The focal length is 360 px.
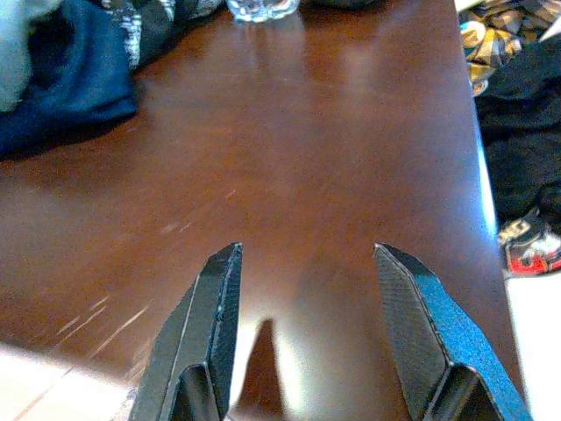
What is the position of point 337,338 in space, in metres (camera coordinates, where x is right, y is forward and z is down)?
(0.023, 0.137, 0.051)

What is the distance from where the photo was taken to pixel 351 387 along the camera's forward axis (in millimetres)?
124

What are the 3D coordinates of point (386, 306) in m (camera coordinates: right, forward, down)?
(0.031, 0.103, 0.029)

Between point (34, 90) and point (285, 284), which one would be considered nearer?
point (285, 284)

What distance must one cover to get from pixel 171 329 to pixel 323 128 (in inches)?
7.60

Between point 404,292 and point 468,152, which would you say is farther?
point 468,152

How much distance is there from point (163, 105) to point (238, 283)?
0.229 m

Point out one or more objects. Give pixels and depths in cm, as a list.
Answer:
- brown counter (333, 149): 22.6 cm

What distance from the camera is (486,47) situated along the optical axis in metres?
0.880

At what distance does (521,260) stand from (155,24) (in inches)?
19.83

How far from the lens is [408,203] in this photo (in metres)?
0.186

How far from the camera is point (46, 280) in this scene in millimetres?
177

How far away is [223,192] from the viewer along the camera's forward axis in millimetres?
209

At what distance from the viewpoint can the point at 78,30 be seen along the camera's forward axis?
9.58 inches

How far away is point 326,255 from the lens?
168 millimetres

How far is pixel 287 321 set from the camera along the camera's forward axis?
5.70 inches

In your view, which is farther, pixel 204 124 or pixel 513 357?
pixel 204 124

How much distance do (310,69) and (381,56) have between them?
0.205 ft
